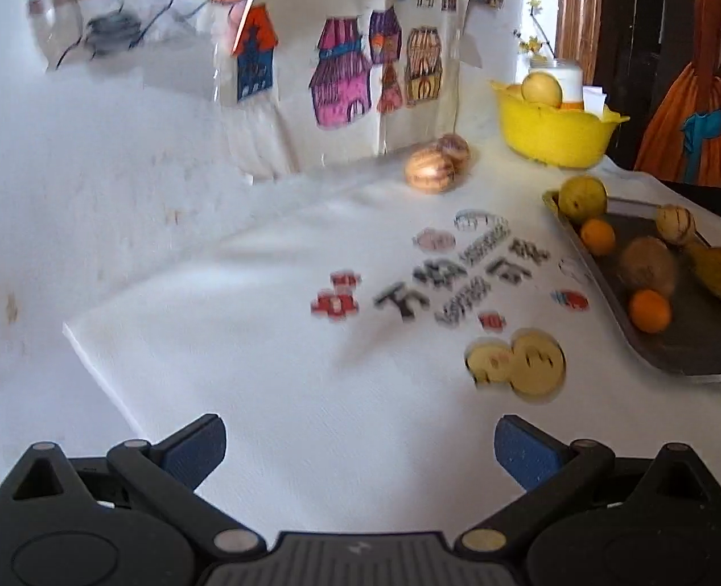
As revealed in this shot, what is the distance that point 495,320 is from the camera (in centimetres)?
27.8

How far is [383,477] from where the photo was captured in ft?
0.596

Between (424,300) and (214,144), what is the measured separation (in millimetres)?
207

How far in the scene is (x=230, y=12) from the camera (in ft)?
0.862

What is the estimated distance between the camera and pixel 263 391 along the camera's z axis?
0.730 feet

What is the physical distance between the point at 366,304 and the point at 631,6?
0.899m

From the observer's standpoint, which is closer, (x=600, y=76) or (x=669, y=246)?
(x=669, y=246)

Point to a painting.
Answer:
[698,110]

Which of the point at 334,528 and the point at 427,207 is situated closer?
the point at 334,528

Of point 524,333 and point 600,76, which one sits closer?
point 524,333

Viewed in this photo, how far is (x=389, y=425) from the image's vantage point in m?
0.206

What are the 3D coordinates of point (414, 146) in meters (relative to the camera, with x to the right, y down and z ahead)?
(0.068, -0.185, 0.507)

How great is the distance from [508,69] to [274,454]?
0.702 m

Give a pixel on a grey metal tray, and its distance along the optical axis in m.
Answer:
[709, 343], 0.256 m

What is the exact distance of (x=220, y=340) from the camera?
0.833 ft

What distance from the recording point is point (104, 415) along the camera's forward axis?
31.7 cm

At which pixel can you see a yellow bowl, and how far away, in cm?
(556, 130), 50.3 cm

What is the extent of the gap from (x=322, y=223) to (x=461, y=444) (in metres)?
0.246

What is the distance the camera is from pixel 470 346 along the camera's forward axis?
256 mm

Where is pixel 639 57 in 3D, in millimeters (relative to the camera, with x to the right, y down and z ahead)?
(613, -532, 673)
